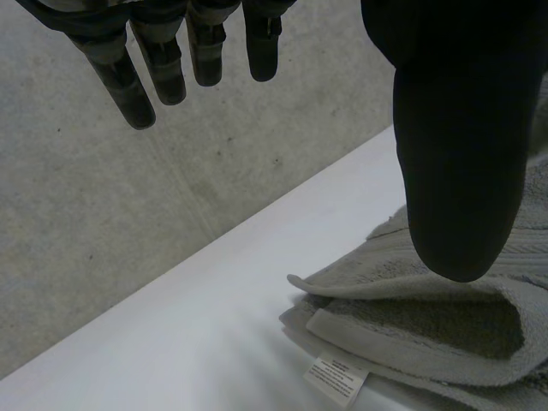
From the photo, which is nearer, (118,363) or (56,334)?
(118,363)

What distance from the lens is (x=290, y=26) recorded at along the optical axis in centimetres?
77.1

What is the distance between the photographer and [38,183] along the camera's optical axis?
566mm

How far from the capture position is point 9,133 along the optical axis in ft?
1.79

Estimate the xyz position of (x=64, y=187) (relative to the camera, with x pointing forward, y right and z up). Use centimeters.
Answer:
(58.3, -36.8, 3.7)

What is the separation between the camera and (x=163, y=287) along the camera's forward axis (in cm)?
59.2

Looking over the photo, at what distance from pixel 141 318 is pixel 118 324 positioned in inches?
2.12

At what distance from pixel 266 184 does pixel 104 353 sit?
17.56 inches

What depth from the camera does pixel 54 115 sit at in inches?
22.57

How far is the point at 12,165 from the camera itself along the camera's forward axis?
1.803 feet

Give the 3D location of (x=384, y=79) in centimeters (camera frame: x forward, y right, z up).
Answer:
(90.0, 29.4, 34.8)

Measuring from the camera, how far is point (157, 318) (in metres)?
0.48

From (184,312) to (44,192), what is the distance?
33.7 cm

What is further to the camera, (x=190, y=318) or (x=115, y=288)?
(x=115, y=288)

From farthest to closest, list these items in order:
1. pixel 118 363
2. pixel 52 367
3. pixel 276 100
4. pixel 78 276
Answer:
pixel 276 100, pixel 78 276, pixel 52 367, pixel 118 363

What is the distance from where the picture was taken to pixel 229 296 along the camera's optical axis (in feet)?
1.47

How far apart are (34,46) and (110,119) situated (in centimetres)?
15.8

